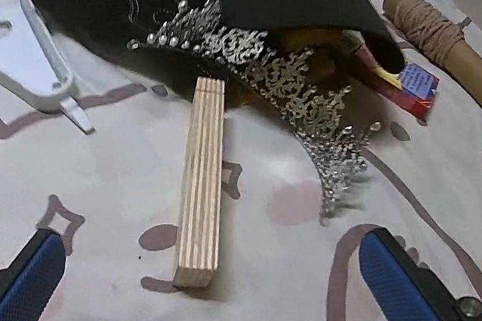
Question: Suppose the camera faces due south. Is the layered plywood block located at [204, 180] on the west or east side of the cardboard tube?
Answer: East

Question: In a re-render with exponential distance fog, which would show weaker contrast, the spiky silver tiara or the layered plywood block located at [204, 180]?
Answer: The spiky silver tiara

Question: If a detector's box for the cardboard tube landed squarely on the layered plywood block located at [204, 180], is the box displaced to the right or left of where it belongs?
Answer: Left

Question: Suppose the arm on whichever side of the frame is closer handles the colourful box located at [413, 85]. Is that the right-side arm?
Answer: Yes

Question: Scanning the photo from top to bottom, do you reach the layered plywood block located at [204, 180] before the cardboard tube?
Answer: No

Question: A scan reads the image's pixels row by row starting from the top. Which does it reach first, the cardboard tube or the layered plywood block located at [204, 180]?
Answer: The cardboard tube

